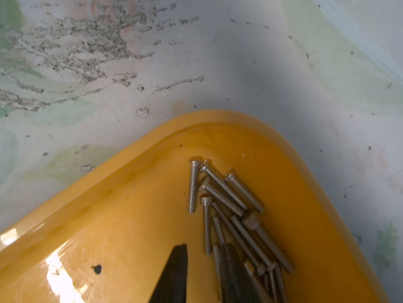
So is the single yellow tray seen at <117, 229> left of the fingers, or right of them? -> left
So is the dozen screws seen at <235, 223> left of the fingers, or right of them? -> right
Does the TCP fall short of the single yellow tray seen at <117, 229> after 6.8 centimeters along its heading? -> no
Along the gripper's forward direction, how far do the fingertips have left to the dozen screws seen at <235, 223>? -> 5.0 centimeters
